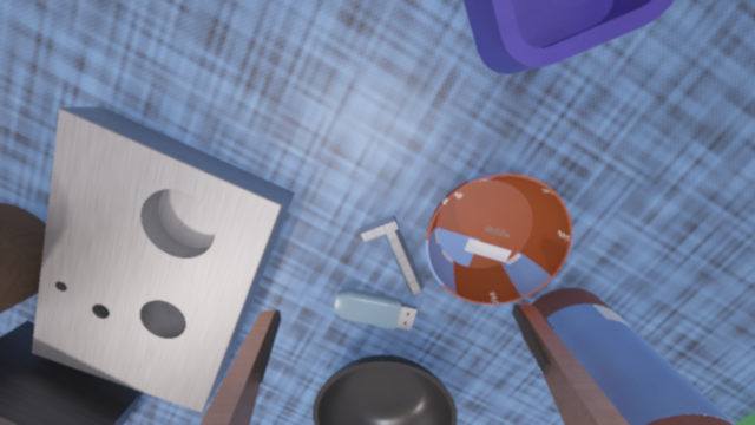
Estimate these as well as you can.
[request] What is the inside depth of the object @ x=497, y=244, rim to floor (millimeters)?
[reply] 21
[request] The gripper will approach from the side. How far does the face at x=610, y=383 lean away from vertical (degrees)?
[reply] 0
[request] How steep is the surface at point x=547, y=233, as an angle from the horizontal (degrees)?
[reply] 70
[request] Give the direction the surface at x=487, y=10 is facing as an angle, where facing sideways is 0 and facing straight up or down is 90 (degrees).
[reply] 1
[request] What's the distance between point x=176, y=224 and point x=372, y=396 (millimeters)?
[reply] 151
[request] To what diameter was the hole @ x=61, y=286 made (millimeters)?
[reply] 6
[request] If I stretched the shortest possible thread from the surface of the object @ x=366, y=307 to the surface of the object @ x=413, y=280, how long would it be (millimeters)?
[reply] 7
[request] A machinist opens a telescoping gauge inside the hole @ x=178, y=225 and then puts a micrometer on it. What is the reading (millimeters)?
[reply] 34
